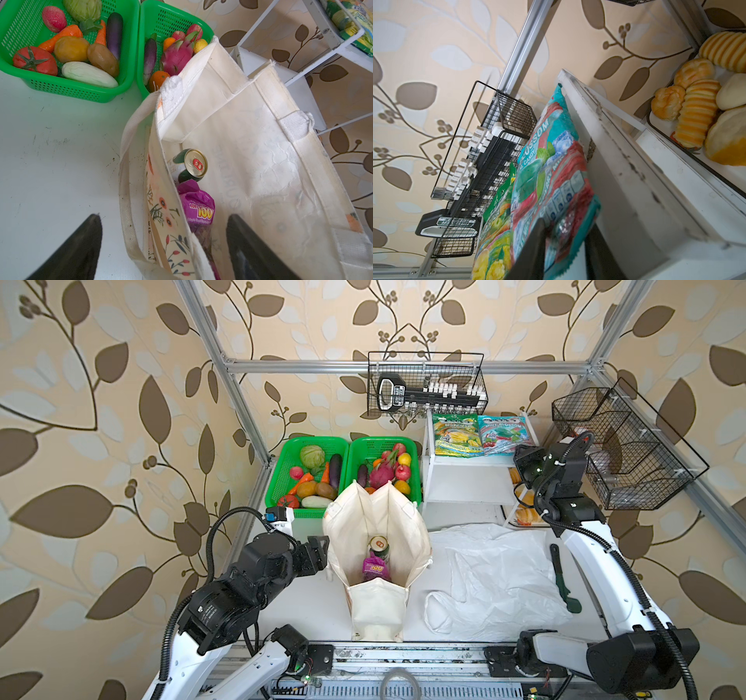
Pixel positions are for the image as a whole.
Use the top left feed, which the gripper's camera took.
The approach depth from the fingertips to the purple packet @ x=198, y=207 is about 5.5 inches.
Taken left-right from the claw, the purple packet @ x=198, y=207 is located 2.3 inches to the right.
